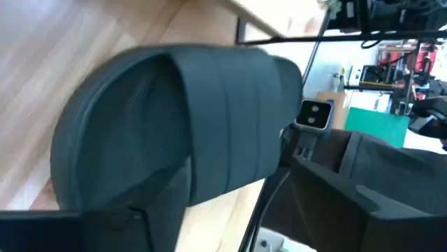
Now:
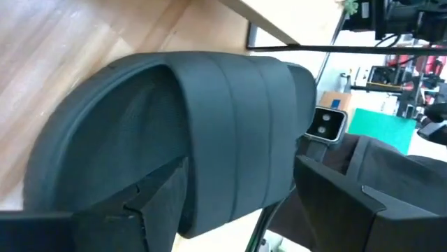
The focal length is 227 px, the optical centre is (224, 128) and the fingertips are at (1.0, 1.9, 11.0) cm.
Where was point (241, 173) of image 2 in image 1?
[233, 156]
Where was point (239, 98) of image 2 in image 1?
[232, 86]
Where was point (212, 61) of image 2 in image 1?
[207, 52]
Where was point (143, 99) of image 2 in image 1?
[146, 86]
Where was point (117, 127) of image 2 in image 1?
[123, 115]
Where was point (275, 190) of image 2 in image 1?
[264, 168]
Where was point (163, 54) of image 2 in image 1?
[163, 45]
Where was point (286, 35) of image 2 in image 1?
[271, 27]
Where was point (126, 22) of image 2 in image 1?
[130, 17]
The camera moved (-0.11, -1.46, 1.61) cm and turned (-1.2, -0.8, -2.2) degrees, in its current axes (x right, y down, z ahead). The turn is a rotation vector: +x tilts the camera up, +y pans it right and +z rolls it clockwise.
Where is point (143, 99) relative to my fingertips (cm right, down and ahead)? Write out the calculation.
Match in image 1: (146, 86)
Lens distortion: small
With the camera's turn undone = (146, 86) rotated by (1.2, 0.8, 2.2) degrees = (151, 78)
Disparity in y = 78 - 99 = -21 px
Pixels from centre = 78 - 128 = -50 px
Depth = (focal length * move down - pixels from centre * move ahead) / disparity = (227 * (-1.46) - (-50) * 1.61) / (-21) = (-331.42 - (-80.5)) / (-21) = -250.92 / (-21) = 11.9 cm
Right of the camera = (x - centre x) * depth / focal length = (143 - 224) * 11.9 / 227 = -4.2 cm
Down from the camera = (y - centre y) * depth / focal length = (99 - 128) * 11.9 / 227 = -1.5 cm
From the fingertips = (right, down, depth) - fingertips = (-4.2, -1.5, 11.9) - (1.0, 1.9, 11.0) = (-5.2, -3.4, 0.9) cm
Would the fingertips close on that exact spot? no
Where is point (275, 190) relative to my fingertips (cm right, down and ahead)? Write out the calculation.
Match in image 1: (264, 168)
Lens distortion: small
With the camera's turn undone = (264, 168) rotated by (1.2, 0.8, 2.2) degrees = (266, 165)
Disparity in y = 165 - 190 = -25 px
Pixels from centre = 165 - 128 = 37 px
Depth = (focal length * move down - pixels from centre * move ahead) / disparity = (227 * (-1.46) - 37 * 1.61) / (-25) = (-331.42 - 59.57) / (-25) = -390.99 / (-25) = 15.6 cm
Right of the camera = (x - centre x) * depth / focal length = (275 - 224) * 15.6 / 227 = 3.5 cm
Down from the camera = (y - centre y) * depth / focal length = (190 - 128) * 15.6 / 227 = 4.3 cm
From the fingertips = (right, down, depth) - fingertips = (3.5, 4.3, 15.6) - (1.0, 1.9, 11.0) = (2.5, 2.4, 4.6) cm
Would the fingertips close on that exact spot? no
